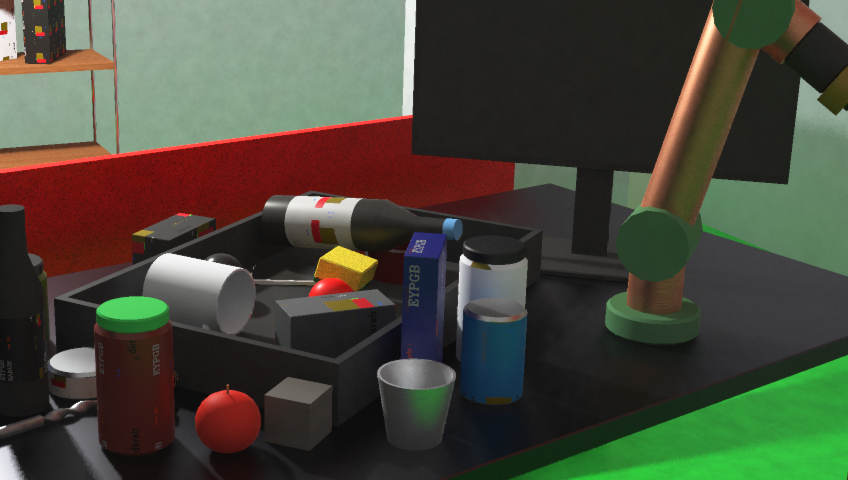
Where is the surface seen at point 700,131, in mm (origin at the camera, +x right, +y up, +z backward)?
(346, 136, -1665)

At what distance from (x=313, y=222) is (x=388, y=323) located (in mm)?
330

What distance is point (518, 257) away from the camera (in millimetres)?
1602

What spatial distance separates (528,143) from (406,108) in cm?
160.3

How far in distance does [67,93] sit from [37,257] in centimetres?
353.7

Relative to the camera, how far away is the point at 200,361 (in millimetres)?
1538

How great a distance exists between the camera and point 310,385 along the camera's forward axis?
144.3 centimetres

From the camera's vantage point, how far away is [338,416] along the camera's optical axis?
147.0cm

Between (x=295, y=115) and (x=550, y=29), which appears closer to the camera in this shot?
(x=550, y=29)

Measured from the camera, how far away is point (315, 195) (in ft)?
6.947

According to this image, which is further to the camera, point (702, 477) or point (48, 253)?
point (702, 477)

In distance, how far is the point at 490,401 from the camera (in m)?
1.531

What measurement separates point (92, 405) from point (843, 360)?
3.040 m

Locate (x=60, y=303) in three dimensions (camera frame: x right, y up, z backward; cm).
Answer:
(-44.2, -7.7, -161.5)

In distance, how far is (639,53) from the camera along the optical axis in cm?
195.7

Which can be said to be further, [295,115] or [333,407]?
[295,115]

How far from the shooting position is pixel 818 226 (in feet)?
15.891
